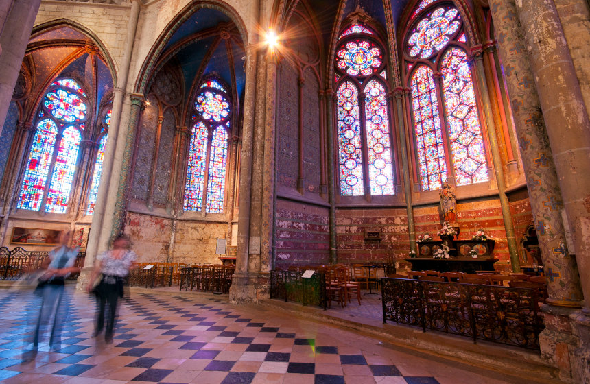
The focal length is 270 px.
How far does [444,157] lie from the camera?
11898mm

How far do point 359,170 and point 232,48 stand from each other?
10.9 m

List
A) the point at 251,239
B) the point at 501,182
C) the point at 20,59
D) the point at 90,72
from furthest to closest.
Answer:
the point at 90,72 > the point at 501,182 > the point at 251,239 > the point at 20,59

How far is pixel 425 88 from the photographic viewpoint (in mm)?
13203

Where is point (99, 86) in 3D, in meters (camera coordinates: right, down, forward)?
(-13.90, -7.47, 18.88)

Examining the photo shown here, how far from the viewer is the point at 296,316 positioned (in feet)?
20.2

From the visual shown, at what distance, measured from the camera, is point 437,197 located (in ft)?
38.6

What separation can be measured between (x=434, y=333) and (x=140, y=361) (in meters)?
3.97

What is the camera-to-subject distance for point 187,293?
9320 millimetres

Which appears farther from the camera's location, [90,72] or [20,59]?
[90,72]

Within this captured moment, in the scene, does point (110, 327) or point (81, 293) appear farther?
point (81, 293)

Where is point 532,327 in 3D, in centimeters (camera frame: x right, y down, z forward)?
(301, 172, 338)

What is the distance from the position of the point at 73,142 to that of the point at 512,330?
24.8 metres

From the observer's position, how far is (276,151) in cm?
959

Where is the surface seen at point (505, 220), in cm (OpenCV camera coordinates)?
(758, 102, 956)

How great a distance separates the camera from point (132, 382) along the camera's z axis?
267 cm

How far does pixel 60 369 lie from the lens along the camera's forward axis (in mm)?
2992

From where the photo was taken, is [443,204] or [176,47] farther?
[176,47]

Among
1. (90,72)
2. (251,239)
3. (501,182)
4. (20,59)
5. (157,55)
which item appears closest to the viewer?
(20,59)

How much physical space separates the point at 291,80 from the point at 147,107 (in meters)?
8.86

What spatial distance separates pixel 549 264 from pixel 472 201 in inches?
338

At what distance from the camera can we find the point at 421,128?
42.7 ft

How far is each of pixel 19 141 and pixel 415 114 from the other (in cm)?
2359
